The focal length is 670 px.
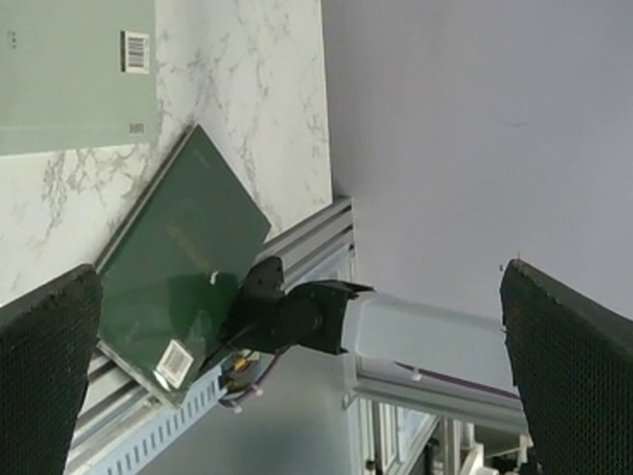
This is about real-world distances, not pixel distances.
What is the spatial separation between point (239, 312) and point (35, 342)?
0.575 metres

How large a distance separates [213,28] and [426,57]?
0.308 metres

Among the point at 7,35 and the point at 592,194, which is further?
the point at 592,194

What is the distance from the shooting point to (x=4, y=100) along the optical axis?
43.5 centimetres

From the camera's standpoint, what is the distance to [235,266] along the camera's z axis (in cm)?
68.6

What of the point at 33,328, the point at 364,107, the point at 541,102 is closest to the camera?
the point at 33,328

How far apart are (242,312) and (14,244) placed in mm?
258

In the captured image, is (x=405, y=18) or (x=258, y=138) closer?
(x=258, y=138)

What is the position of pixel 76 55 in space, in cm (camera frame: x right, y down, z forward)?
(-17.7, -13.4, 48.1)

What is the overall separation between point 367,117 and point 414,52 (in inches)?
4.30

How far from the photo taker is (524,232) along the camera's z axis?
86.4 centimetres

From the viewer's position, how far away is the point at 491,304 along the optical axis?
36.20 inches

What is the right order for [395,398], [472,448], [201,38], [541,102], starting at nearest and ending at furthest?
[201,38] → [541,102] → [395,398] → [472,448]

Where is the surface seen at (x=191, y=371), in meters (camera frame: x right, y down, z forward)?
(-0.116, 0.123, 0.628)

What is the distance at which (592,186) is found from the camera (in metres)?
0.806

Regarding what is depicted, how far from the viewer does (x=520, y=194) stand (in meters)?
0.850

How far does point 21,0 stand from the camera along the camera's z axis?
17.13 inches

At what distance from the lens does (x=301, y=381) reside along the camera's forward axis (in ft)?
2.911

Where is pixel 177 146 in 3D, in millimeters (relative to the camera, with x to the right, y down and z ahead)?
(-131, -86, 625)

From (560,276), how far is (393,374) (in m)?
0.294

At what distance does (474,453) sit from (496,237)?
88.5cm

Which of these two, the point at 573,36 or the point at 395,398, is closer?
the point at 573,36

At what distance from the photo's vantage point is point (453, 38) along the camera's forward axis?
0.818 meters
